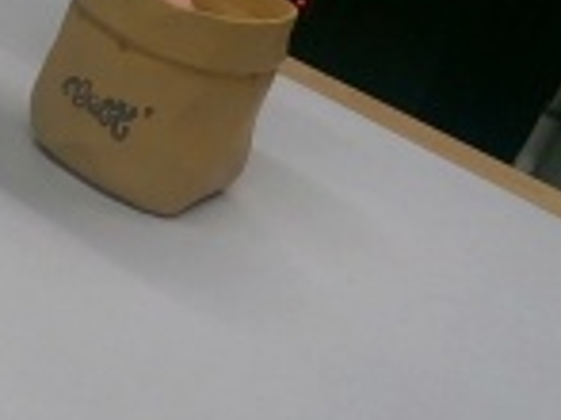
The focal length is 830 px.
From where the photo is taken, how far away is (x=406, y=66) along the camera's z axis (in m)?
1.79

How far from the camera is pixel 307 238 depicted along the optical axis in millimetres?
325

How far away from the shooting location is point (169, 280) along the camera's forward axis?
0.887ft

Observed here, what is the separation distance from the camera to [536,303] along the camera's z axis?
13.43 inches

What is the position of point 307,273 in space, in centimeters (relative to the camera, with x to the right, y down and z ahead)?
(0.9, 2.3, 30.2)

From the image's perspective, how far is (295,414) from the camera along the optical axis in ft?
0.77

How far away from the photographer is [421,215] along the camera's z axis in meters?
0.38

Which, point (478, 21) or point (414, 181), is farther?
point (478, 21)

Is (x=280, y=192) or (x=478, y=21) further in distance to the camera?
(x=478, y=21)

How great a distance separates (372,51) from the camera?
5.968ft

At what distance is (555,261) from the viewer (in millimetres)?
382

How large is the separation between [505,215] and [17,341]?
263 mm

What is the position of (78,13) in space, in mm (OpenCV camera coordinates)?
(-70, -68, 286)

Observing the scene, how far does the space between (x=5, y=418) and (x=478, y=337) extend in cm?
17.5

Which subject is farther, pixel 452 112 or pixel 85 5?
pixel 452 112

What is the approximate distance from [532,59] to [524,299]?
141.8 cm

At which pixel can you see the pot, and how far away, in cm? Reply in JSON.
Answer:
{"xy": [158, 89], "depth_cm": 27.8}

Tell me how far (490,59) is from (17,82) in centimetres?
145.7
